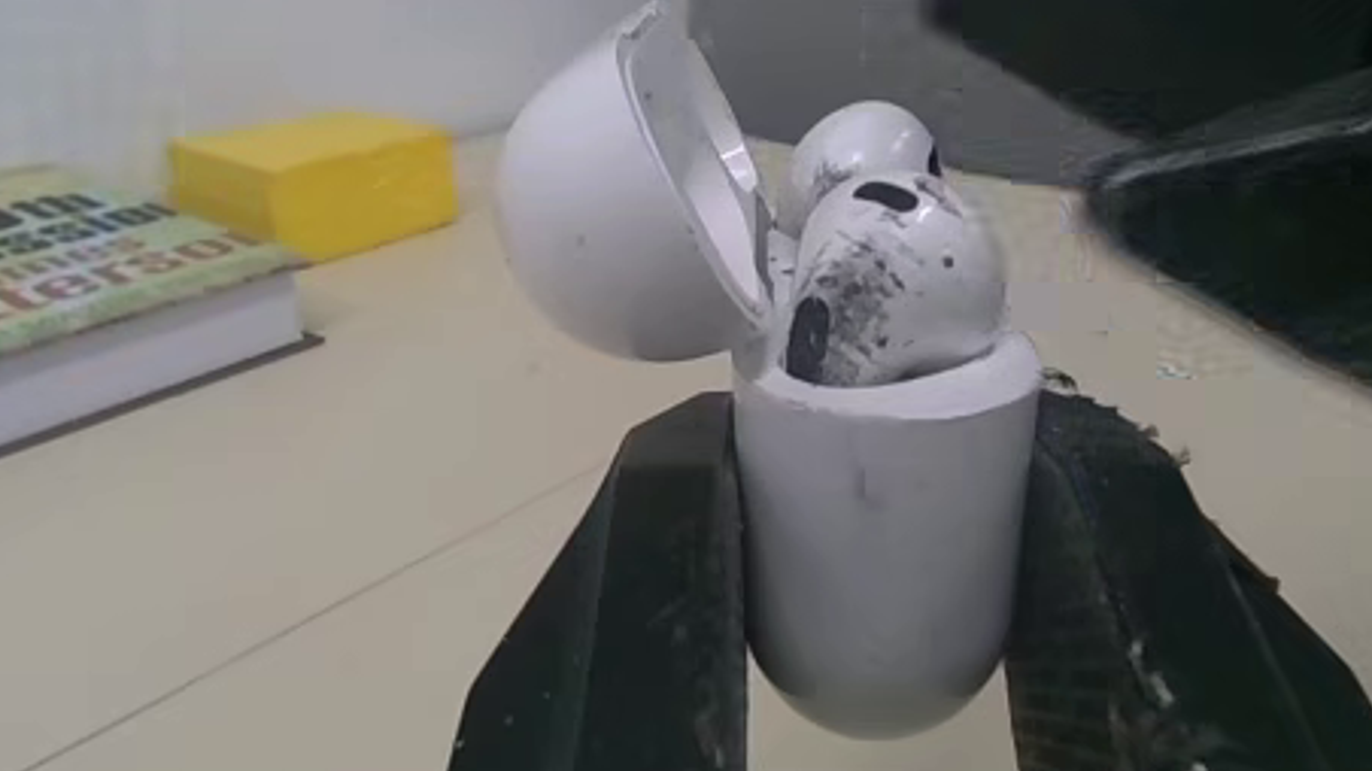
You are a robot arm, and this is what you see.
Q: will need to grip the lid, how wide is it
No need to be exact.
A: ~17 mm
Q: Quick one: depth of the lid? No need to be exact.
A: ~67 mm
